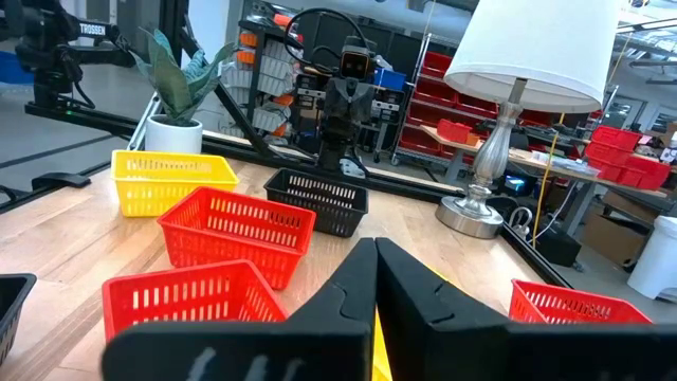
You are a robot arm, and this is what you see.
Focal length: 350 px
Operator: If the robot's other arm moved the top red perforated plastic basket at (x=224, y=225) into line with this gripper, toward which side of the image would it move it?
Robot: right
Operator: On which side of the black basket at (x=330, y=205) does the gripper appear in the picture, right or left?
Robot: right
